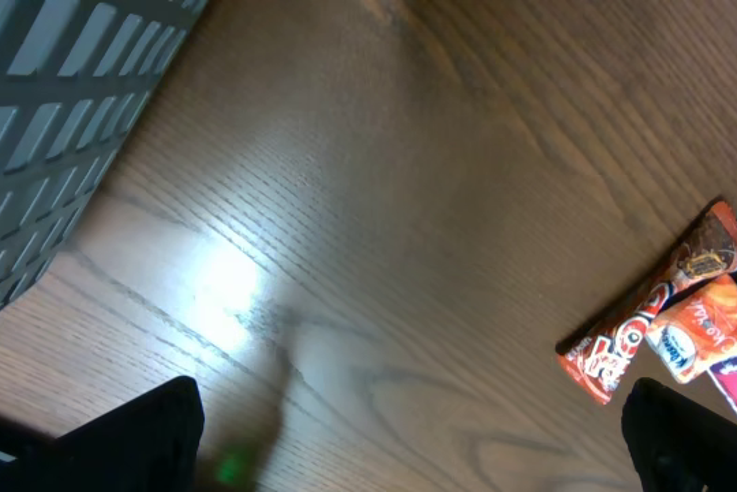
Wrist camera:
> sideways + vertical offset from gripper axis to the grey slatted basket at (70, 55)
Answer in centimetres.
left 10.4cm, up 6.6cm
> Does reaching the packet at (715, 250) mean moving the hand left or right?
right
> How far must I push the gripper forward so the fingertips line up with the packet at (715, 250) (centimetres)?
22.0cm
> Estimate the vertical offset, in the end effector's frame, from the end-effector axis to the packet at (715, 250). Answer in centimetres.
down 7.3cm
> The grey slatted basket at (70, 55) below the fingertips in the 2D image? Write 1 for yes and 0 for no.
0
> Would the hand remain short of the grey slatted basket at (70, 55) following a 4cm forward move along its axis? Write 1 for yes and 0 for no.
1
